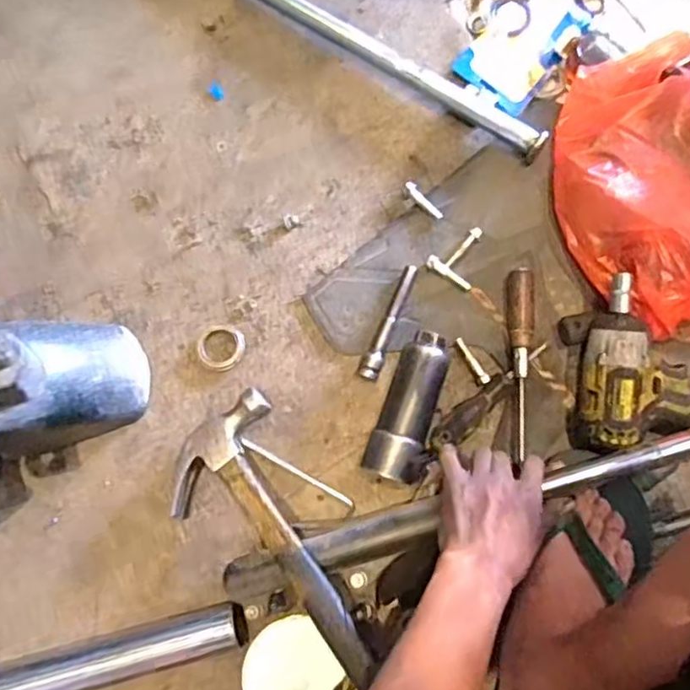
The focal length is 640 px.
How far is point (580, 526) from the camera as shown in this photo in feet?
1.840

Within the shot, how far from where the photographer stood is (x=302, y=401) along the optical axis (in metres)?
0.666

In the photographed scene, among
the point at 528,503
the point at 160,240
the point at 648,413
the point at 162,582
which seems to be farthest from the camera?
the point at 160,240

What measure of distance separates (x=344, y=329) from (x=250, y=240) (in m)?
0.146

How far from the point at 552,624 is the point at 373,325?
323 millimetres

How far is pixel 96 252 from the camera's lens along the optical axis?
70.9 centimetres

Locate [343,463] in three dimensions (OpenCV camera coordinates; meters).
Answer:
(0.000, 0.119, 0.650)

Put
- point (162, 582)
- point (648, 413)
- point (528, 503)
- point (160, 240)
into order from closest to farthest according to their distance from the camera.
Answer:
point (528, 503), point (648, 413), point (162, 582), point (160, 240)

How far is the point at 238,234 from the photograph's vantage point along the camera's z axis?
0.703 meters

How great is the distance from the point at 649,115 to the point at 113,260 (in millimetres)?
587

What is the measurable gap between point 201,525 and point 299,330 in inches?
8.53

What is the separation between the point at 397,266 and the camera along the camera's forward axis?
2.200 feet

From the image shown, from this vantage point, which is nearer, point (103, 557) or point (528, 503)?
point (528, 503)

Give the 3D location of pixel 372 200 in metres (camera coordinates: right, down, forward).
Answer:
(0.031, -0.162, 0.702)

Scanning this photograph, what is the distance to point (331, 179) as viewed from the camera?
28.08 inches

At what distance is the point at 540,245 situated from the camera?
0.675 metres

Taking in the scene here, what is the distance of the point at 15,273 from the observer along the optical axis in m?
0.710

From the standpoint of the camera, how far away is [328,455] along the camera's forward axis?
65.4cm

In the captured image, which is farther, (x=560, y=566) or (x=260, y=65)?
(x=260, y=65)

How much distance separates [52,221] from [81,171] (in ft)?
0.212

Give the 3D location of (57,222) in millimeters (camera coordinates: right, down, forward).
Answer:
(-312, -135, 719)

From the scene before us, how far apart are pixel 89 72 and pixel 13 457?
440 millimetres

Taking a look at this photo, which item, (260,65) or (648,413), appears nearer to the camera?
(648,413)
